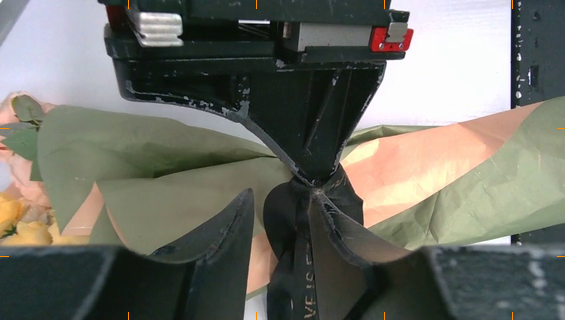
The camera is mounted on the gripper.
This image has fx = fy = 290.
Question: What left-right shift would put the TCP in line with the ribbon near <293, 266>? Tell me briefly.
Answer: 0.3 inches to the right.

